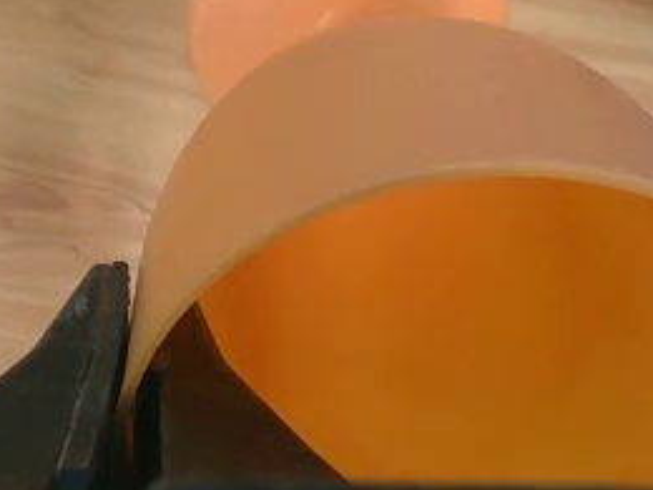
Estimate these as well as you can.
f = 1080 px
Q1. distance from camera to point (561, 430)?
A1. Approx. 6.5 in.

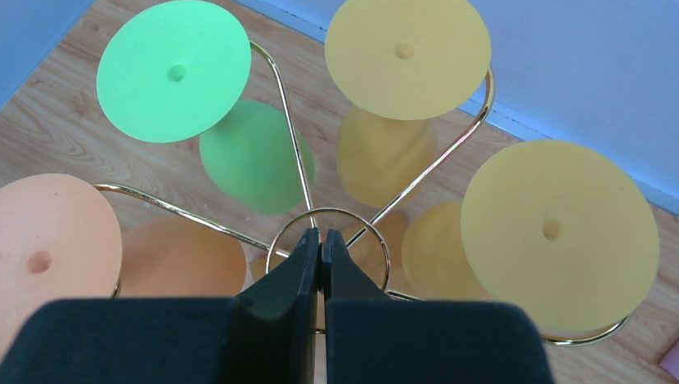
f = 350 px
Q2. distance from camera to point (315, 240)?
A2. Approx. 4.9 in.

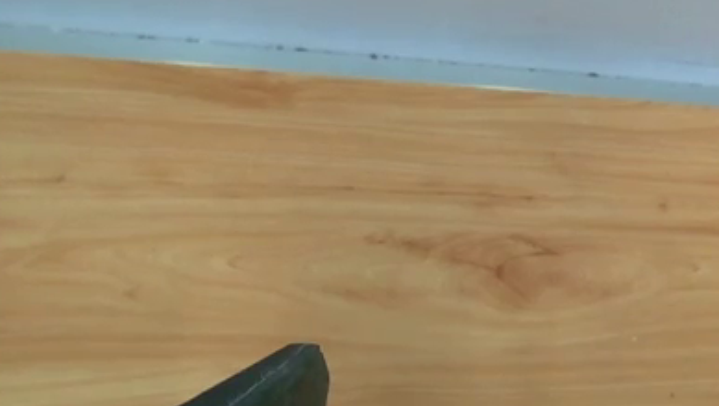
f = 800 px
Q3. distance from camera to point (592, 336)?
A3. Approx. 19.7 in.

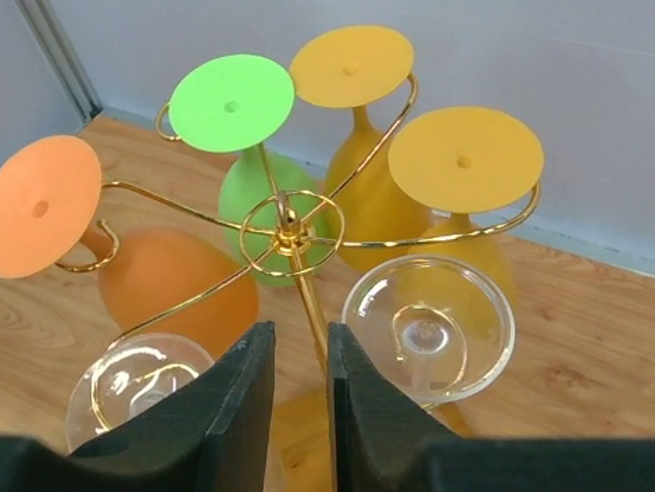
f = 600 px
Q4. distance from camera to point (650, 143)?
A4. Approx. 22.2 in.

